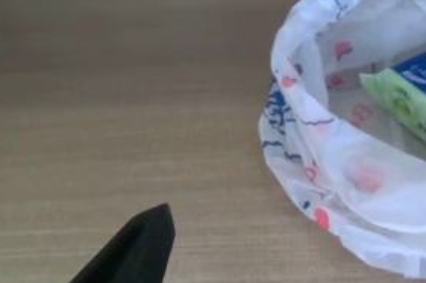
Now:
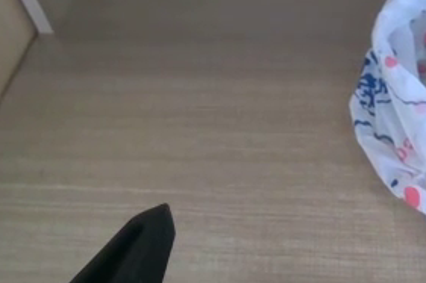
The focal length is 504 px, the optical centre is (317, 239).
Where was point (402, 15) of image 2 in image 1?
[305, 30]
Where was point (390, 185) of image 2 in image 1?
[302, 207]
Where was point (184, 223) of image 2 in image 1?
hidden
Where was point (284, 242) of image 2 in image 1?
[194, 276]
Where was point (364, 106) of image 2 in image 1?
[274, 125]
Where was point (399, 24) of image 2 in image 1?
[303, 39]
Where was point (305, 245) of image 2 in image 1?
[217, 277]
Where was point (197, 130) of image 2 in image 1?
[104, 163]
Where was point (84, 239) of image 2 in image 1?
out of view
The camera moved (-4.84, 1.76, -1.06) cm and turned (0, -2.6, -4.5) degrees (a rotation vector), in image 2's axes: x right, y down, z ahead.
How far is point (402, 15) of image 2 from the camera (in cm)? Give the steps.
Match in image 1: (305, 30)
Lens distortion: small
With the camera's turn undone = (305, 30) rotated by (0, 2.6, 4.5) degrees = (344, 30)
Shift in x = 344 - 402 = -58 px
Pixels from centre = 344 - 317 = 27 px
Depth = (focal length · move right - pixels from centre · move ahead) / shift = (504 · (-4.84) - 27 · (-1.06)) / (-58) = (-2439.36 - (-28.62)) / (-58) = -2410.74 / (-58) = 41.6 cm
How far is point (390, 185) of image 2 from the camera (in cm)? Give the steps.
Match in image 1: (302, 207)
Lens distortion: small
With the camera's turn undone = (302, 207) rotated by (0, 2.6, 4.5) degrees = (327, 207)
Shift in x = 327 - 390 = -63 px
Pixels from centre = 327 - 317 = 10 px
Depth = (focal length · move right - pixels from centre · move ahead) / shift = (504 · (-4.84) - 10 · (-1.06)) / (-63) = (-2439.36 - (-10.6)) / (-63) = -2428.76 / (-63) = 38.6 cm
